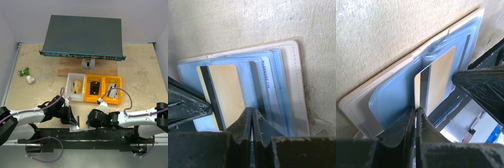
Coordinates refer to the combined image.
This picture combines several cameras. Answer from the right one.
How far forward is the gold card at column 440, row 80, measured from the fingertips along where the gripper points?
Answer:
2.8 centimeters more.
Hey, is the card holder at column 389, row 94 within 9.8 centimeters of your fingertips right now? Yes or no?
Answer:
Yes.
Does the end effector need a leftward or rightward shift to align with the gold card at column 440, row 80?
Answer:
Should be right.
